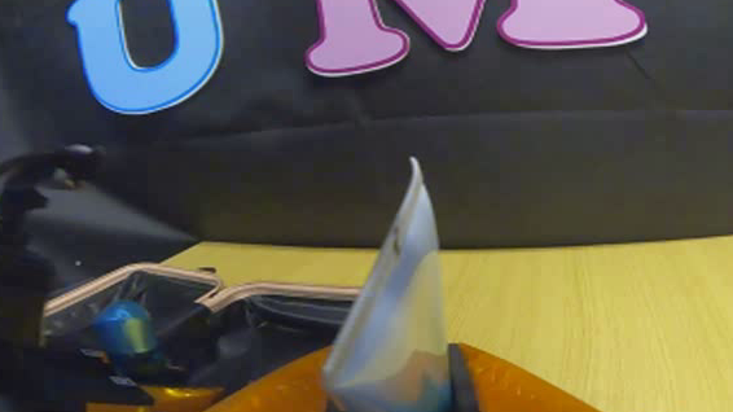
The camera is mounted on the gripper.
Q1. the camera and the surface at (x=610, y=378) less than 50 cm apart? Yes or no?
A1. Yes.

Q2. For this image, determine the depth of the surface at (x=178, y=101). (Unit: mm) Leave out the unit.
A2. 520

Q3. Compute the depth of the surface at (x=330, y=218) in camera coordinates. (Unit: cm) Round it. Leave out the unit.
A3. 59

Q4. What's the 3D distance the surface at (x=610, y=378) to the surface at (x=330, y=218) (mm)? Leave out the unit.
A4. 451

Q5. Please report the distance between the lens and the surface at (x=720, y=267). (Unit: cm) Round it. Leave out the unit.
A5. 32

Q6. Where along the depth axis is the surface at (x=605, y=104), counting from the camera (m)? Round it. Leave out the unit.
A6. 0.36

